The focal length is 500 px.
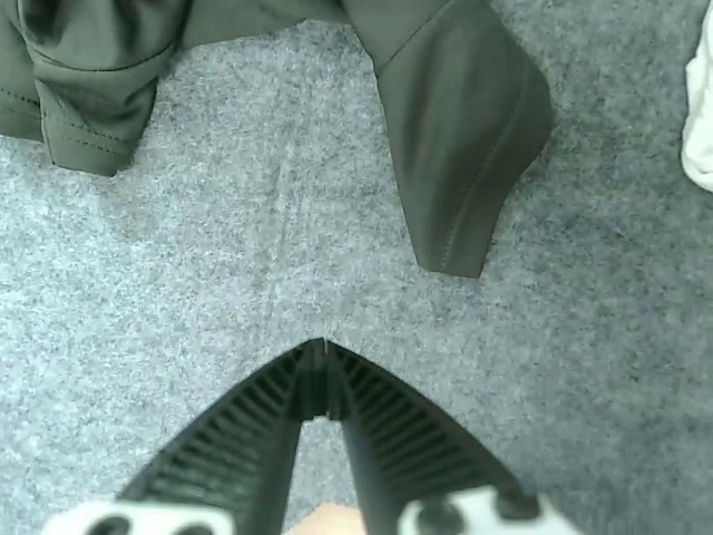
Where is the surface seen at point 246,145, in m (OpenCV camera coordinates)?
(-0.049, -0.056, 0.227)

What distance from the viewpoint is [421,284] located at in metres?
0.23

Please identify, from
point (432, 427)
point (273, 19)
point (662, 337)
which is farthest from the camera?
point (662, 337)

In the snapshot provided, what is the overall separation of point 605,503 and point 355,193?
19.0 cm

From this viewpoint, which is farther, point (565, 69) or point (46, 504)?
point (46, 504)

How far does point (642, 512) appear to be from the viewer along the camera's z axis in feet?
0.80

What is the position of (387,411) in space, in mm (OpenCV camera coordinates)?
(7, 29, 101)

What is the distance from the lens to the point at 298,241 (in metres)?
0.23

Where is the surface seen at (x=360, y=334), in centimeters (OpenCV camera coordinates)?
(0.3, 3.1, 23.6)

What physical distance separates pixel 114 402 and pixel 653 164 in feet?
0.90

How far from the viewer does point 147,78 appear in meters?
0.21

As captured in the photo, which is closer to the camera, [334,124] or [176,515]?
[176,515]

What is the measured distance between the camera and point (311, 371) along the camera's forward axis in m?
0.12

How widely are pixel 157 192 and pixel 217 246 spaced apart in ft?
0.12

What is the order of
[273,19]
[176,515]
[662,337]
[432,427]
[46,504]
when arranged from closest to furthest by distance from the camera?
[176,515]
[432,427]
[273,19]
[662,337]
[46,504]

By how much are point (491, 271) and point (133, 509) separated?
18.7cm

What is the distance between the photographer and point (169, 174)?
0.759 feet

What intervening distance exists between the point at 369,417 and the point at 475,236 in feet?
0.46

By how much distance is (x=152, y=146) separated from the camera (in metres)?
0.23

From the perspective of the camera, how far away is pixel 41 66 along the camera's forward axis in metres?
0.20

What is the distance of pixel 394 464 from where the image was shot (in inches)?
3.37

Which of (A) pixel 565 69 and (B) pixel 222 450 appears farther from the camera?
(A) pixel 565 69

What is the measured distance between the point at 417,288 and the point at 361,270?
2.7 centimetres
